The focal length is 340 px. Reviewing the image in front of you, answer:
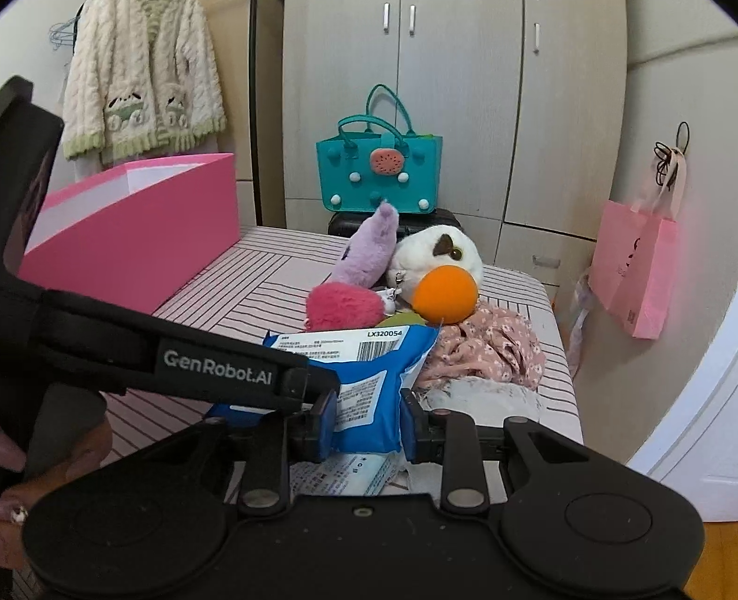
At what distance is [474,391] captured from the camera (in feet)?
0.532

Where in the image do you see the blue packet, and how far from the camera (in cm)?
(367, 394), 14.2 cm

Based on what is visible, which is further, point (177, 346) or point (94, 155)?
point (94, 155)

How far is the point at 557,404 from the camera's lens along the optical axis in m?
0.211

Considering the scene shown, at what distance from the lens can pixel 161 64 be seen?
751 millimetres

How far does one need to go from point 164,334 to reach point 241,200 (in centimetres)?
133.0

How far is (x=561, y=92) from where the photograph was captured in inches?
30.06

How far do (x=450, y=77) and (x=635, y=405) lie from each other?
0.974 meters

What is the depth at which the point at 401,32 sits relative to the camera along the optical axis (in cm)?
77.2

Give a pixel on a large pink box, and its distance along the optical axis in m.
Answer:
[134,235], 0.234 m

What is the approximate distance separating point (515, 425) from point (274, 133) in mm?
1352

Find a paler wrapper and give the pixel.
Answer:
(353, 473)

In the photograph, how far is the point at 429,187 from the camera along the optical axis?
843mm

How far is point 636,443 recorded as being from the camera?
552 millimetres

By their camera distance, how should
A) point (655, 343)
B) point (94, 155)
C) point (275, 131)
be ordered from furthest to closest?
1. point (275, 131)
2. point (94, 155)
3. point (655, 343)

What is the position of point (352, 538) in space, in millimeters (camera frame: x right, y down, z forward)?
(-3, 38, 47)

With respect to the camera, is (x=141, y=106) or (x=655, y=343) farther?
(x=141, y=106)

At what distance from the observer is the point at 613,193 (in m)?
0.864

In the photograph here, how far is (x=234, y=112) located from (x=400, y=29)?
65.3 centimetres

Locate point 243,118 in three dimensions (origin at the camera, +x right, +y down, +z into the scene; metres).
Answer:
(-0.448, -0.661, 1.080)
